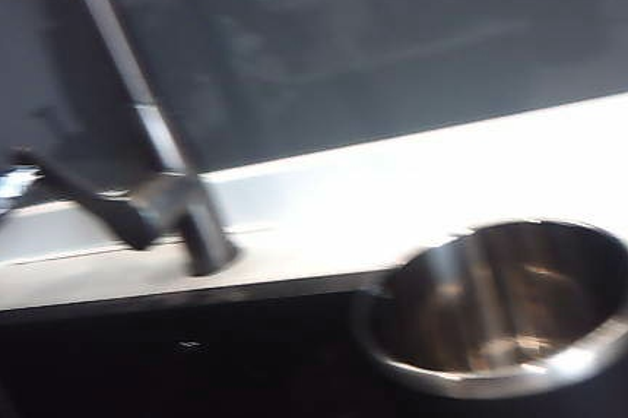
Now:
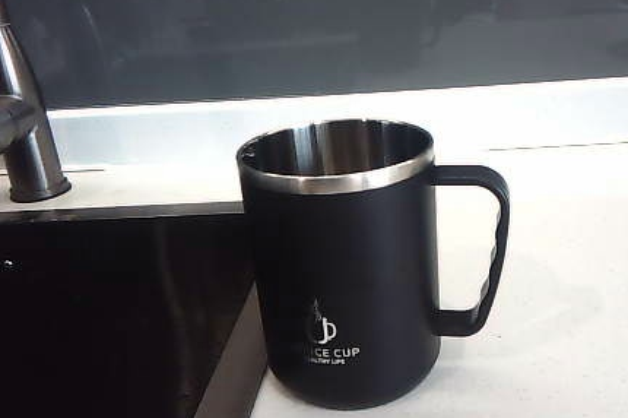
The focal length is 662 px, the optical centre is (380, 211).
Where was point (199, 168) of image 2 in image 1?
[364, 217]
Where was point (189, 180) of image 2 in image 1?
[353, 235]
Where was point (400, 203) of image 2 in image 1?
[609, 391]
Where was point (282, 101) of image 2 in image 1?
[445, 132]
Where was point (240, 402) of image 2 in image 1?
out of view
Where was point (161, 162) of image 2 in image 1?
[325, 214]
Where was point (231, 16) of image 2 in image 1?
[378, 46]
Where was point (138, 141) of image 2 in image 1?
[299, 194]
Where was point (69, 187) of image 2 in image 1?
[239, 255]
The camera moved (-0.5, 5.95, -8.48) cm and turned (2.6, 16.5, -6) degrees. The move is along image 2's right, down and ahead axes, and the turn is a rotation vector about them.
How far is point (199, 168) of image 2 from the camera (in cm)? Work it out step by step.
Match in image 1: (364, 217)
Lens distortion: small
With the camera's turn undone = (364, 217) rotated by (-2.6, -16.5, 6) degrees = (164, 236)
Parallax in y = 236 - 168 = 68 px
Pixels from centre = 236 - 211 = 25 px
Depth = (focal length × move down - pixels from centre × move ahead) / parallax = (662 × 5.95 - 25 × (-8.48)) / 68 = (3938.9 - (-212)) / 68 = 4150.9 / 68 = 61.0 cm
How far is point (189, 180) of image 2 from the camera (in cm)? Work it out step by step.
Match in image 1: (353, 235)
Lens distortion: small
With the camera's turn undone = (353, 235) rotated by (-2.6, -16.5, 6) degrees = (150, 254)
Parallax in y = 254 - 180 = 74 px
Pixels from centre = 254 - 211 = 43 px
Depth = (focal length × move down - pixels from centre × move ahead) / parallax = (662 × 5.95 - 43 × (-8.48)) / 74 = (3938.9 - (-364.64)) / 74 = 4303.54 / 74 = 58.2 cm
